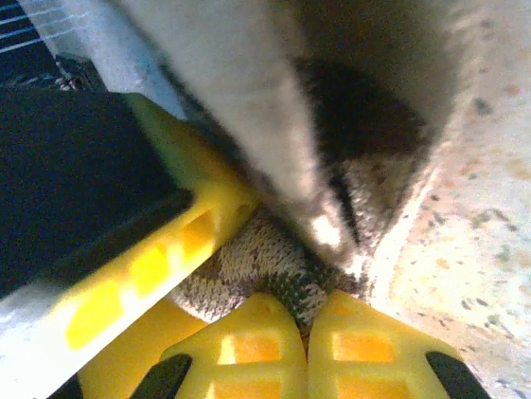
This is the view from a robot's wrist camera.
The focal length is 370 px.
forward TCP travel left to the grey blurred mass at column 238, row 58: 31 millimeters
